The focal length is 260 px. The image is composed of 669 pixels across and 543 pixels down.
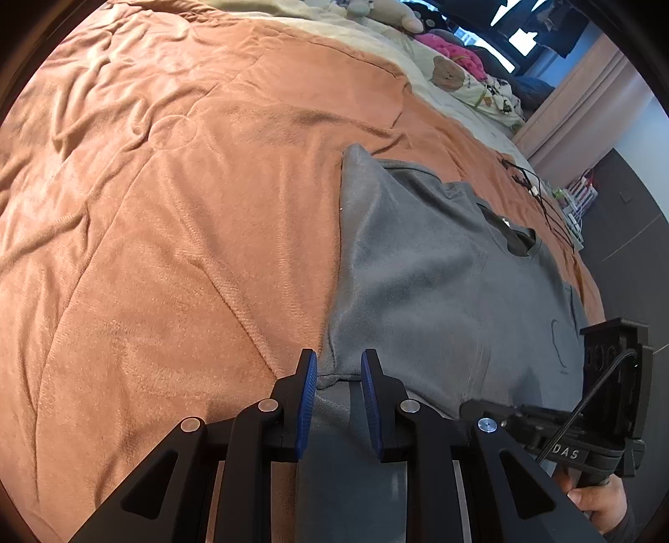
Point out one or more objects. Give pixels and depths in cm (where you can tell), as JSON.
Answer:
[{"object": "orange blanket", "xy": [167, 208], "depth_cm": 15.8}, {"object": "grey fleece shirt", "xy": [417, 271], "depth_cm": 21.2}, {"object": "pink cloth", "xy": [468, 57]}, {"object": "black cable", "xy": [540, 196]}]

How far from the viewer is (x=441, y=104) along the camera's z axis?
25.30 inches

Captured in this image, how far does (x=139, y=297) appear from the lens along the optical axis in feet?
0.42

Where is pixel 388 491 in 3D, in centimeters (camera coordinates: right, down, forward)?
(3.3, 12.7, 11.9)

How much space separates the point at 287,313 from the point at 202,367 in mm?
63

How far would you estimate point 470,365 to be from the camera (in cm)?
19.4

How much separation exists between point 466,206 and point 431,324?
7.64 inches

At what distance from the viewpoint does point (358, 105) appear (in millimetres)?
336

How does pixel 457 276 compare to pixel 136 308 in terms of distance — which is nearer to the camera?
pixel 136 308

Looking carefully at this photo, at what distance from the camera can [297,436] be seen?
66 mm

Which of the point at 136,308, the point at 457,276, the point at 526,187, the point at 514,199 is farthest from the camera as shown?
the point at 526,187

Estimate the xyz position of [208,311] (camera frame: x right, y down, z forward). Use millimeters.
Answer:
(-78, 15, 143)

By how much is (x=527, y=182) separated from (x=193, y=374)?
866mm

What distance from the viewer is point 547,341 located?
0.28 metres

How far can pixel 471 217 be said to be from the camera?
288mm

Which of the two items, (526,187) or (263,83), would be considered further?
(526,187)

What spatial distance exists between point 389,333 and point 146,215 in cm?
20.1

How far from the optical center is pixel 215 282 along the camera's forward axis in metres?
0.15
